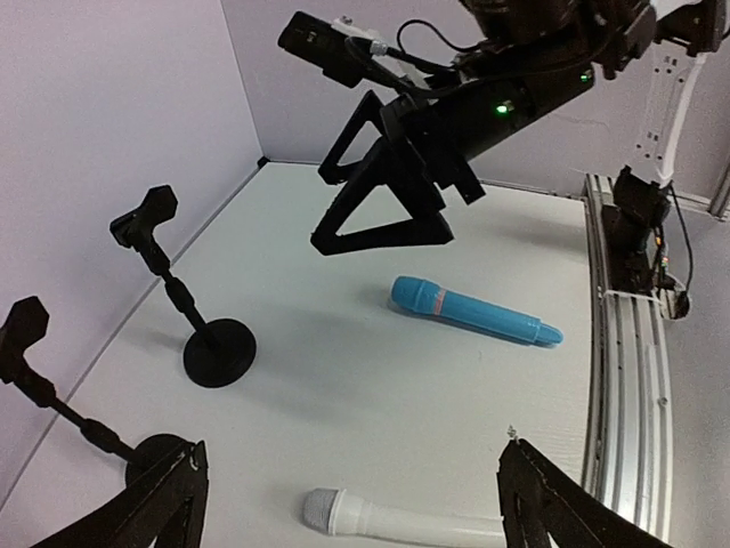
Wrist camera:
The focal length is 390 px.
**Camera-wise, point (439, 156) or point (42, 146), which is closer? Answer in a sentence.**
Measured from the camera, the closer of point (439, 156) and point (42, 146) is point (439, 156).

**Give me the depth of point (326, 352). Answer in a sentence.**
The distance between the camera and point (326, 352) comes out to 19.8 inches.

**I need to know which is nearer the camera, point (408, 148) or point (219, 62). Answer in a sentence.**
Measured from the camera, the closer of point (408, 148) and point (219, 62) is point (408, 148).

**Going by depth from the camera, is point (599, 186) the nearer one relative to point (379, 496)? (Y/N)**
N.

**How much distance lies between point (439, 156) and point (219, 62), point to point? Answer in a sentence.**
Measured in 3D, the distance from point (439, 156) to point (219, 62) is 28.3 inches.

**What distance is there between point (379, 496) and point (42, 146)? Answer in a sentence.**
Taking depth into account, point (379, 496) and point (42, 146) are 24.9 inches apart.

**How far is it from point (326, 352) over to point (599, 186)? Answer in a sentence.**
Point (599, 186) lies at a distance from point (326, 352) of about 23.6 inches.

